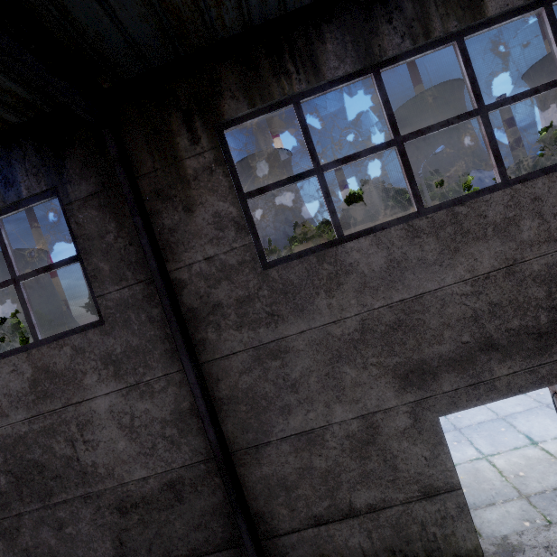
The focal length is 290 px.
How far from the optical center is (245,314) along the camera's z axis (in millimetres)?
3987

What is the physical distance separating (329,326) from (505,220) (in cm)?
262

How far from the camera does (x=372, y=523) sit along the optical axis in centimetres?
399

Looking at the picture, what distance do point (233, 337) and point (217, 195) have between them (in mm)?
1964

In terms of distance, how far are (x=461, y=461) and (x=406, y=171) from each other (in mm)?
5880

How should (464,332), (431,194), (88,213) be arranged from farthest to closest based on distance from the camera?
(431,194)
(88,213)
(464,332)

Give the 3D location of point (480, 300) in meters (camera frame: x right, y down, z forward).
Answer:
(2.63, 0.28, 3.77)

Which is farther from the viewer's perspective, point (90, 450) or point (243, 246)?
point (90, 450)

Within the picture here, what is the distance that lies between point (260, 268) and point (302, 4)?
3469 millimetres

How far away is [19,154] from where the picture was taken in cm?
410

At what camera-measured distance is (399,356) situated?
387 cm

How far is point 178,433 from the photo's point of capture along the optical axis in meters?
4.12

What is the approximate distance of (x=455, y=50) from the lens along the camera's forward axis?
3.77 m

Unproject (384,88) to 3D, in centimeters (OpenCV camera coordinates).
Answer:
(139, -249, 380)

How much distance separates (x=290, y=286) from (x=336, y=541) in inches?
142

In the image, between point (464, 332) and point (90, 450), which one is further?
point (90, 450)

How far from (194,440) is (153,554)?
1.87 meters

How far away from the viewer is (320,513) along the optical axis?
4.04 meters

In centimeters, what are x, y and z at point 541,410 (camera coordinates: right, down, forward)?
(590, 296, 654)

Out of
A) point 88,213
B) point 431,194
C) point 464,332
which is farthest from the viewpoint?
point 431,194

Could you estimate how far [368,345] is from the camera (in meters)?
3.89

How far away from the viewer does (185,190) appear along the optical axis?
3969 mm
